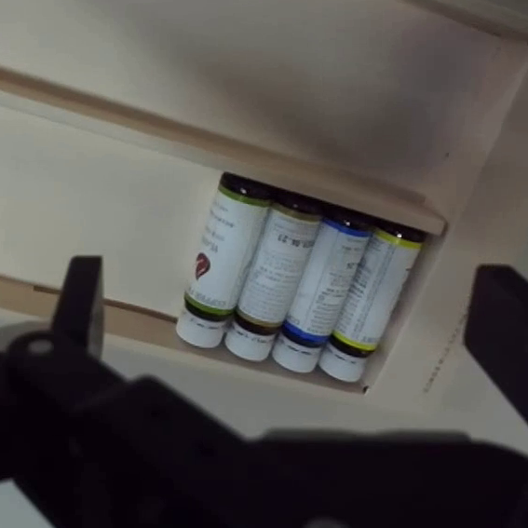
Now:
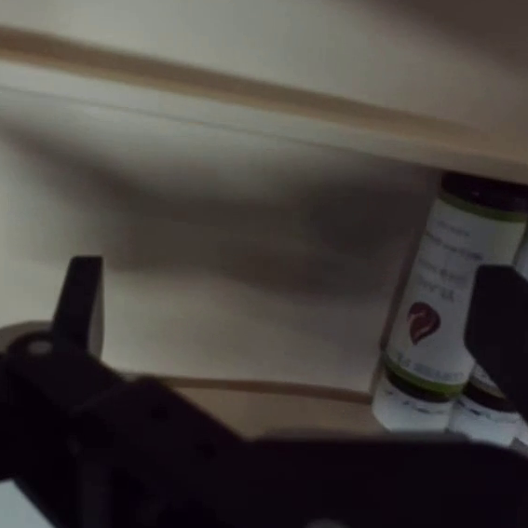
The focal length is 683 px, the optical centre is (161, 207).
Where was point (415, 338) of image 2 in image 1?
[197, 276]
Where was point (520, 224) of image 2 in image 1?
[262, 208]
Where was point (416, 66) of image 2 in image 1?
[209, 102]
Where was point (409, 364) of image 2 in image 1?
[193, 293]
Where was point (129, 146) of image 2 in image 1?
[23, 132]
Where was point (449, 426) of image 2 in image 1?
[222, 340]
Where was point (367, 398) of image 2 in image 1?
[174, 319]
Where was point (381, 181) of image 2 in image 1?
[186, 173]
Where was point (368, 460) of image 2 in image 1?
on the gripper
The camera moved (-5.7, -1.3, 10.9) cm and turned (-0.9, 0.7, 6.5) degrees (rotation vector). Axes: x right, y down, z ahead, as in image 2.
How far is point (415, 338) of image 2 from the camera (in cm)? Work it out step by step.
Same point in image 1: (197, 276)
Lens distortion: small
Corrected for the turn = (197, 276) rotated by (0.9, -0.7, -6.5) degrees = (196, 261)
Shift in x = 196 - 415 = -219 px
Pixels from centre = 196 - 161 = 35 px
Depth = (focal length · move right - pixels from centre · move ahead) / shift = (683 · (-5.7) - 35 · 10.9) / (-219) = (-3893.1 - 381.5) / (-219) = -4274.6 / (-219) = 19.5 cm
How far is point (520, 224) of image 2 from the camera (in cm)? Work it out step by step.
Same point in image 1: (262, 208)
Lens distortion: small
Corrected for the turn = (262, 208) rotated by (0.9, -0.7, -6.5) degrees = (252, 186)
Shift in x = 252 - 520 = -268 px
Pixels from centre = 252 - 161 = 91 px
Depth = (focal length · move right - pixels from centre · move ahead) / shift = (683 · (-5.7) - 91 · 10.9) / (-268) = (-3893.1 - 991.9) / (-268) = -4885 / (-268) = 18.2 cm
